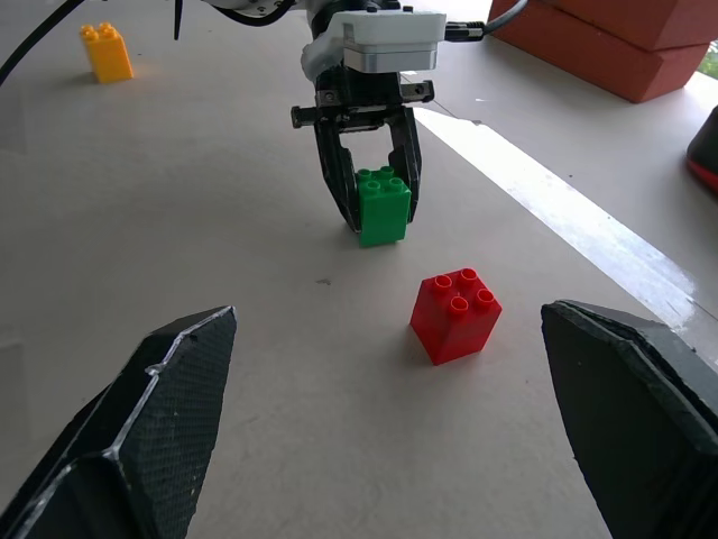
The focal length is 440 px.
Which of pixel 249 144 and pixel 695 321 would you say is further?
pixel 249 144

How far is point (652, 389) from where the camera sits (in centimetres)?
6.3

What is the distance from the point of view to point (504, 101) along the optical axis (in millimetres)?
452

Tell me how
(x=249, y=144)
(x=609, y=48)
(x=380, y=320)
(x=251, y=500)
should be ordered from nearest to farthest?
(x=251, y=500)
(x=380, y=320)
(x=249, y=144)
(x=609, y=48)

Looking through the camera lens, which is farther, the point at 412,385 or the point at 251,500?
the point at 412,385

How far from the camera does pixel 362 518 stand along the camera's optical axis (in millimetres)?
177

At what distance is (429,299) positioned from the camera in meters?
0.222

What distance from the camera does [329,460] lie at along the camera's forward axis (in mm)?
192

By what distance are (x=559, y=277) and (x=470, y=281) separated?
0.303ft

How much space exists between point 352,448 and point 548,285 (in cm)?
15.9

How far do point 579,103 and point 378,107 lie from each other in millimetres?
304

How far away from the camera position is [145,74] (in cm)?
43.8

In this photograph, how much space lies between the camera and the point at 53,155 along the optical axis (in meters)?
0.335

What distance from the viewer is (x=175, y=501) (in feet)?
0.223

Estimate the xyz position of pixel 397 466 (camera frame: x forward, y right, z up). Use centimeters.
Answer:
(19.2, 1.9, -8.6)

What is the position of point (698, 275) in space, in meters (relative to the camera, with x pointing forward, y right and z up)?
(0.288, 0.228, -0.004)

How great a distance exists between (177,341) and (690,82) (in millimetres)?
667

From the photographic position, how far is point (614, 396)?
7.1 centimetres

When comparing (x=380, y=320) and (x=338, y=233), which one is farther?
(x=338, y=233)

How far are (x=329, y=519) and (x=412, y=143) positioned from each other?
0.709ft

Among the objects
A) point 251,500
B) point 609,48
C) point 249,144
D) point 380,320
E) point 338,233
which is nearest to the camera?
point 251,500

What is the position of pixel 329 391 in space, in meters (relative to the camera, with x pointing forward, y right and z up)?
(0.215, -0.012, -0.059)

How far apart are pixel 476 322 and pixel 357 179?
0.117 metres
